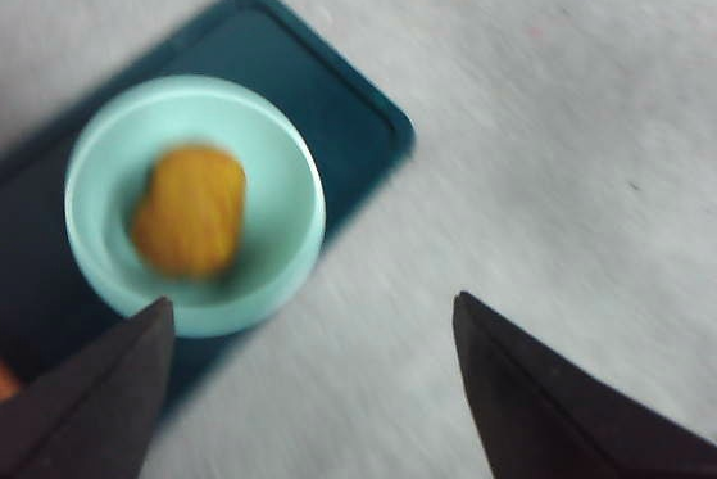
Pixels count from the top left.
Identify whether the orange-brown fruit at pixel (193, 211) is left or right of the gripper in the image. Reply in plain English.
left
The teal bowl at pixel (284, 185), left of the hand or right of it? Reply in plain English.
The answer is left.
Report the distance the orange-brown fruit at pixel (193, 211) lies ahead of the fingertips along the gripper's heading. I need it in metres. Reply in plain English.
Something like 0.165 m.
How much does the wrist need to advance for the fingertips to be even with the teal bowl at pixel (284, 185)? I need it in metres. Reply in plain English.
That'd be 0.189 m.
